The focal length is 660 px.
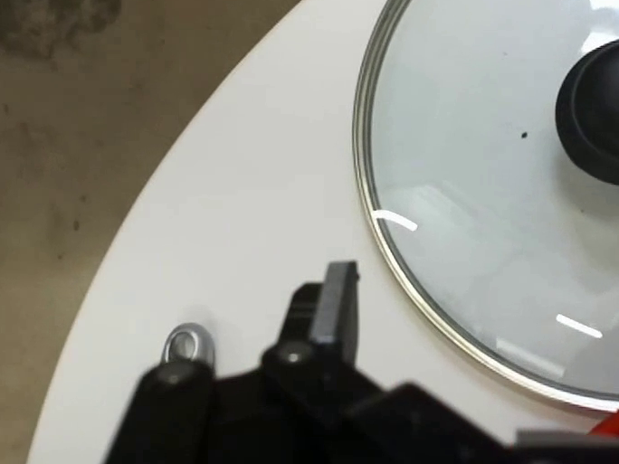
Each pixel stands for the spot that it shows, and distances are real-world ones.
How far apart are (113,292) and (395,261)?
0.545 feet

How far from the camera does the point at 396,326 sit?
318mm

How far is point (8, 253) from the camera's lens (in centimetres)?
143.5

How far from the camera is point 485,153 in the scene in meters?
0.301

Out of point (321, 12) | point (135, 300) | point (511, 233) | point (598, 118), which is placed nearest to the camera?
point (598, 118)

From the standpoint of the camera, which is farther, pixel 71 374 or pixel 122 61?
pixel 122 61

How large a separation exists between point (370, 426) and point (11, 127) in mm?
1496

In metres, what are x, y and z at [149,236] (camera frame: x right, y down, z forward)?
(-0.085, 0.002, 0.380)

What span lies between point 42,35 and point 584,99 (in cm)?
137.9

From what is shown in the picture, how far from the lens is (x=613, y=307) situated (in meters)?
0.275

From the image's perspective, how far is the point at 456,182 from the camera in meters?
0.306

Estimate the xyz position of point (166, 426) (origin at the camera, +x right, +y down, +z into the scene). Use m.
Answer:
(-0.020, 0.028, 0.101)

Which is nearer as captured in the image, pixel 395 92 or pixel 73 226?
pixel 395 92

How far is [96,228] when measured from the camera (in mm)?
1350

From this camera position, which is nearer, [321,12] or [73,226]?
[321,12]

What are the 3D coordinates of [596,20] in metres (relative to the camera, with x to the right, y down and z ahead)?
(0.129, -0.096, 0.282)

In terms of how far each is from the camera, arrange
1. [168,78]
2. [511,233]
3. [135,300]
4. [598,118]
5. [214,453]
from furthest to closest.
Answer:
[168,78] → [135,300] → [511,233] → [598,118] → [214,453]

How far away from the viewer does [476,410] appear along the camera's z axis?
30.2 centimetres

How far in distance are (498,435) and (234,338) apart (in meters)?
0.142

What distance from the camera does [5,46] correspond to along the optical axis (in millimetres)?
1453

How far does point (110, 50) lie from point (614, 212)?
1.236 m

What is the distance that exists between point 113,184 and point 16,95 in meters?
0.300

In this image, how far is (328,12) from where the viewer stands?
0.339m
